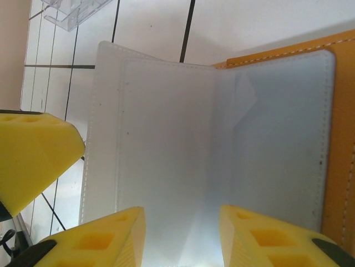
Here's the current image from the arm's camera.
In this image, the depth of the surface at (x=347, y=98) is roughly 2.9 in.
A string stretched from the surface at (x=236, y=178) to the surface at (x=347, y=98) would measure 2.1 in.
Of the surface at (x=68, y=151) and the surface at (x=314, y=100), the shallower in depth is the surface at (x=314, y=100).
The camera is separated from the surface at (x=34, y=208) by 14.8 in.
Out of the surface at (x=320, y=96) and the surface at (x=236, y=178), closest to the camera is the surface at (x=320, y=96).
